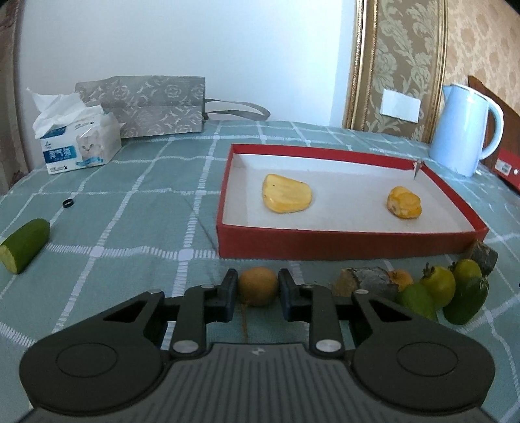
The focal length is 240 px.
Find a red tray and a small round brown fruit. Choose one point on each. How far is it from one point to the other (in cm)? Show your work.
Red tray: pixel (341, 249), depth ≈ 19.0 cm
Small round brown fruit: pixel (258, 285), depth ≈ 14.3 cm
Offset across the image ≈ 7.0 cm
Depth offset = 19.0 − 14.3 = 4.7 cm
Distance = √(offset across the image² + depth offset²) = √(7.0² + 4.7²) = 8.4 cm
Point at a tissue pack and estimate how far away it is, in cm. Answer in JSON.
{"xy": [76, 145], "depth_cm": 29.9}
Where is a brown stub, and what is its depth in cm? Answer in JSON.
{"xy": [364, 280], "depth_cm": 14.0}
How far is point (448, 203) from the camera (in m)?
0.28
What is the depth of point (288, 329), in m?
0.14
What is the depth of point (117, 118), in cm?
39.9
